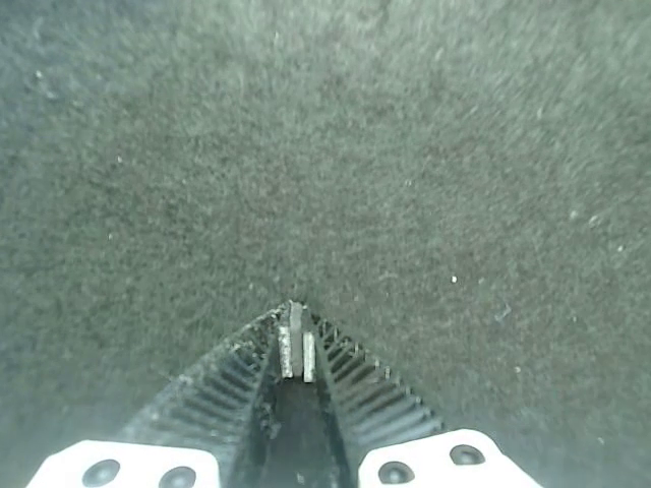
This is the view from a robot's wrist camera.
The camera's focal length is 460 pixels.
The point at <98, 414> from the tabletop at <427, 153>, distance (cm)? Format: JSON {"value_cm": 11.0}
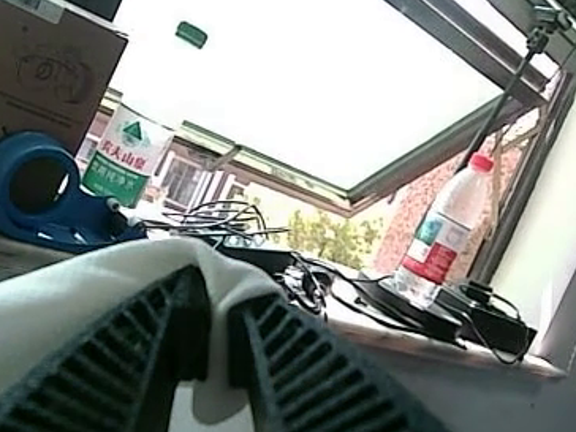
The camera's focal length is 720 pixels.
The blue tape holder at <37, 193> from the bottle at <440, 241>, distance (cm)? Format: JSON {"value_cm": 73.1}
